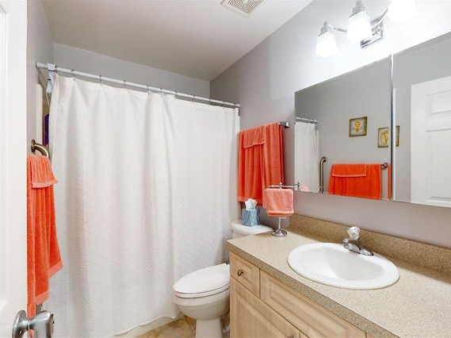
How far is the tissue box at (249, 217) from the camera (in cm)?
183.7
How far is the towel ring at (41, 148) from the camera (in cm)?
112.5
